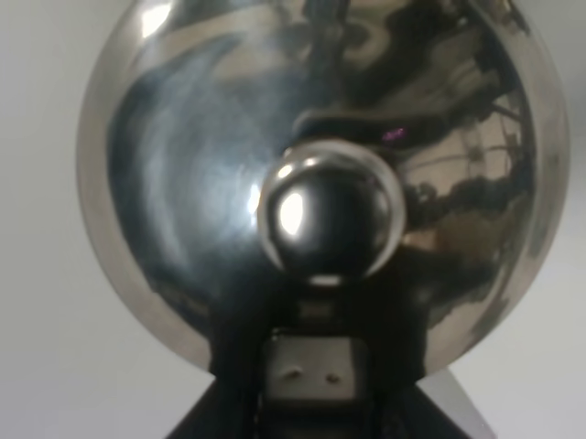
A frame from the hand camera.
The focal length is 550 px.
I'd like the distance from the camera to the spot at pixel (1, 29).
Looks like 323 millimeters.
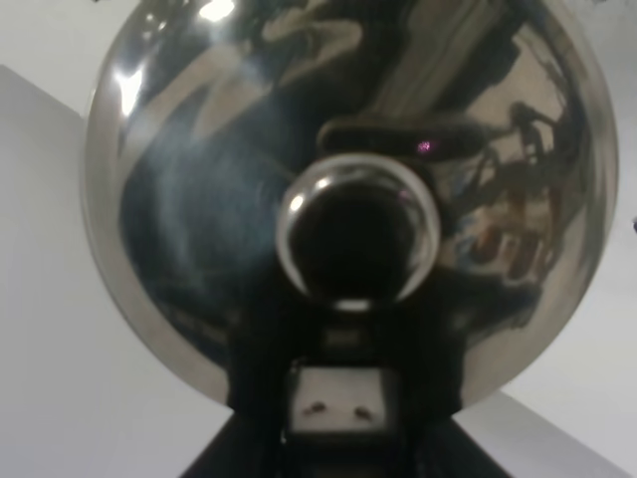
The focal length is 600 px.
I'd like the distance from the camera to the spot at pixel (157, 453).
Looks like 444 millimeters.
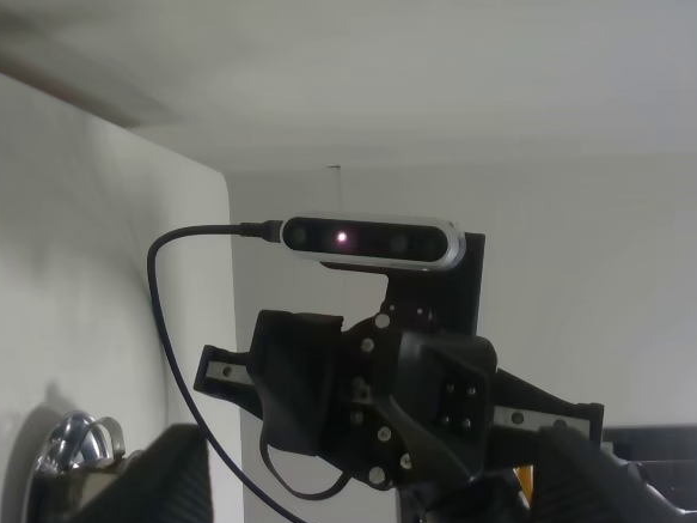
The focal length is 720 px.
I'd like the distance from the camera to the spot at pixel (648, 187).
Looks like 901 millimeters.
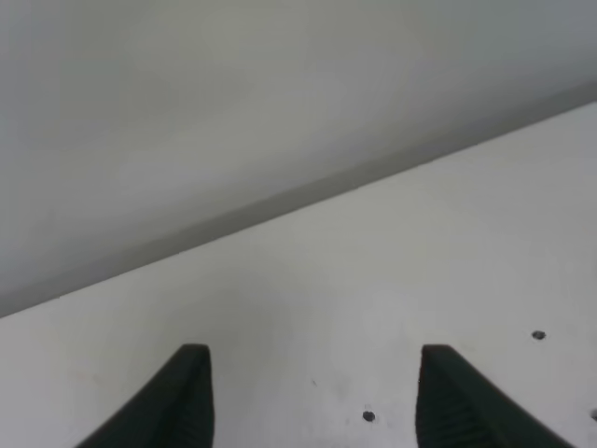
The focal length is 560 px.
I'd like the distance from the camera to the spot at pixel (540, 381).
Looks like 406 millimeters.
